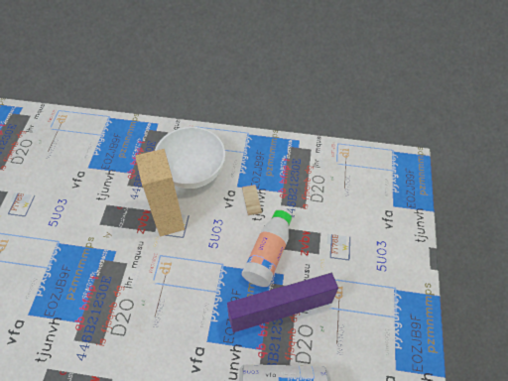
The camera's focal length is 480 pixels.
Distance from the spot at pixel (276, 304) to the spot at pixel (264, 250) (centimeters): 9
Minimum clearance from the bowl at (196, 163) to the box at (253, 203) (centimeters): 5
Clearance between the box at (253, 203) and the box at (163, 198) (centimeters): 10
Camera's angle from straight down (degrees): 33
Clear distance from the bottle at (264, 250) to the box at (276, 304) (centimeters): 2
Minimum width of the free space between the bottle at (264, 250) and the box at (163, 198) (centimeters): 12
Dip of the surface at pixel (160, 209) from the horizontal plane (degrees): 90
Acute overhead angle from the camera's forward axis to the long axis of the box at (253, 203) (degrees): 12
